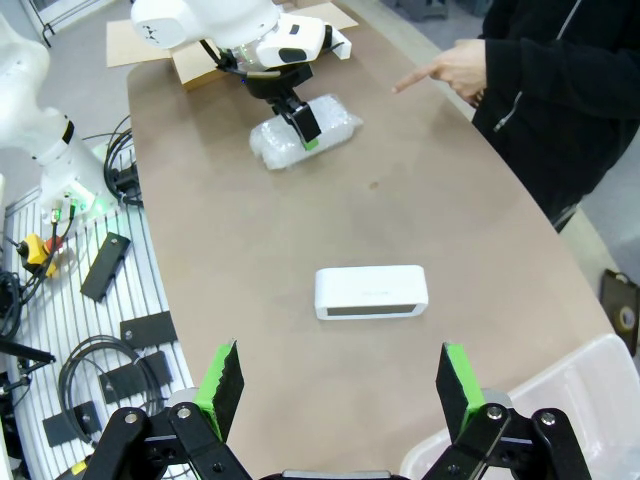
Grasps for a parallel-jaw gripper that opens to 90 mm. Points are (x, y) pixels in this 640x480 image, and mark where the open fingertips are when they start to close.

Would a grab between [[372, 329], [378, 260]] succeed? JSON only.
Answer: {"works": true}

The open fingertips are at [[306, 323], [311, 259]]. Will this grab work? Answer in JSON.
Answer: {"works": false, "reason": "slips"}

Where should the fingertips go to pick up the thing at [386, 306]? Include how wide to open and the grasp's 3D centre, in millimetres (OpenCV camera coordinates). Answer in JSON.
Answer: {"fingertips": [[366, 261], [377, 328]], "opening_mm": 87, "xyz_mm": [64, 57, 443]}

